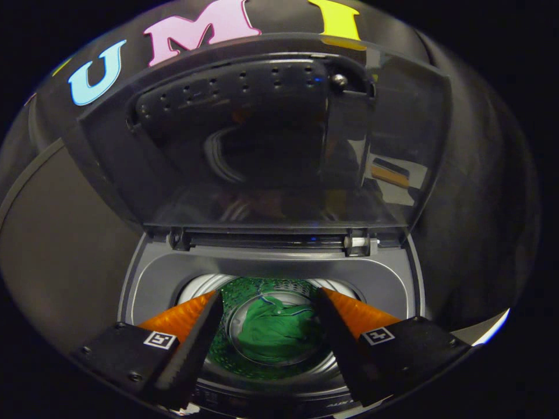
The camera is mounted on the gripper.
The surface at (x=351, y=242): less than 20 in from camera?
yes

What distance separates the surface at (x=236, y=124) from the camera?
120 mm

